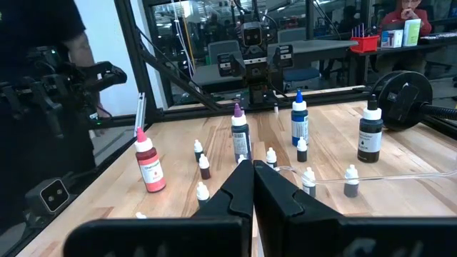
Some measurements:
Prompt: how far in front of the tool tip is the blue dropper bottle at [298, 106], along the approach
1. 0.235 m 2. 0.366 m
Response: 2

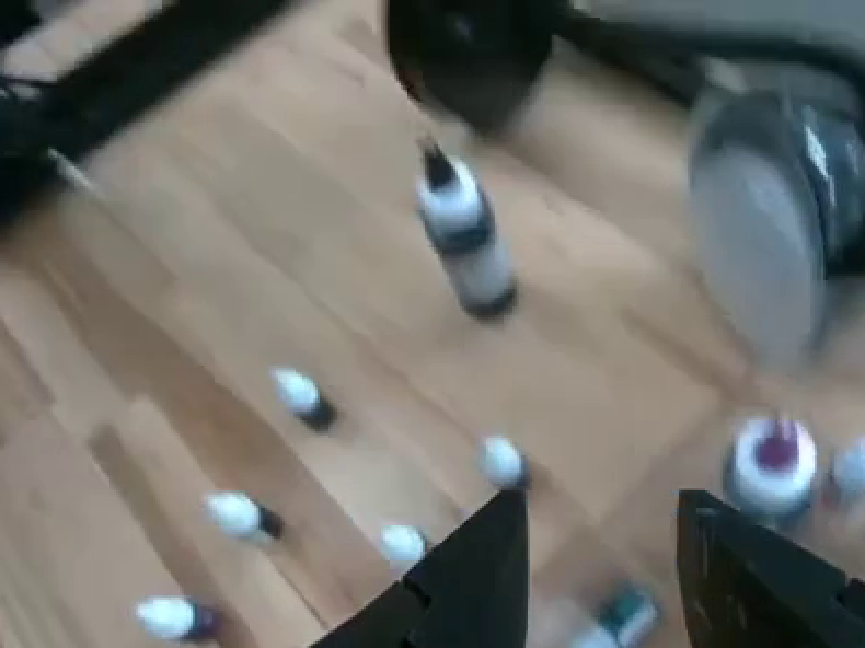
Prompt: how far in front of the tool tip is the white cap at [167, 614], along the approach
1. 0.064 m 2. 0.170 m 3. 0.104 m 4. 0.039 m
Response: 2

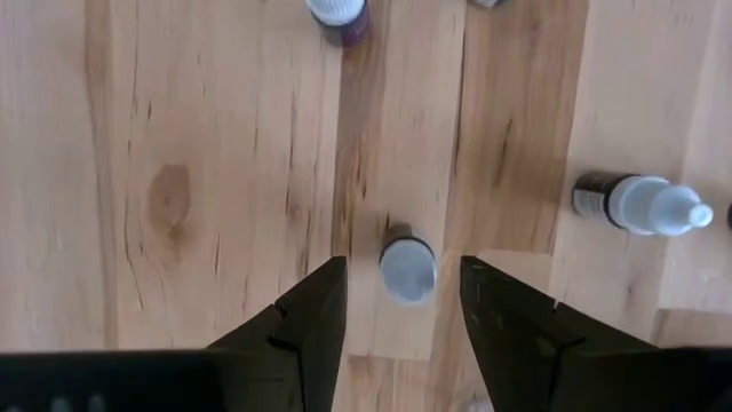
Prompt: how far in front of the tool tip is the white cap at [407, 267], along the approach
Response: 0.008 m.

